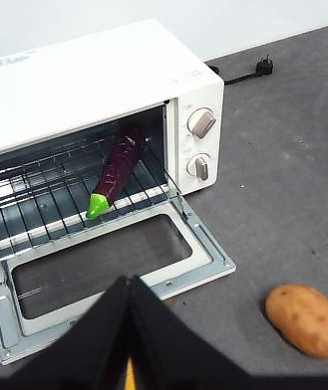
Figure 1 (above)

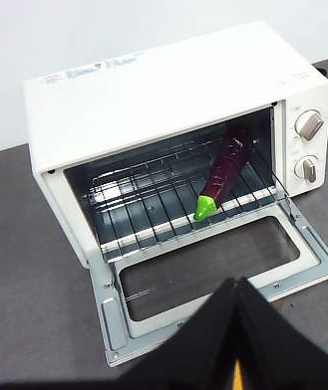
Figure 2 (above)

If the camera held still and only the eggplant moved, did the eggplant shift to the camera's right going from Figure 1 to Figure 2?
Yes
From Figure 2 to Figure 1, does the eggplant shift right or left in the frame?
Left
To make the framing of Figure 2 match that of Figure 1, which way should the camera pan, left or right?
Right
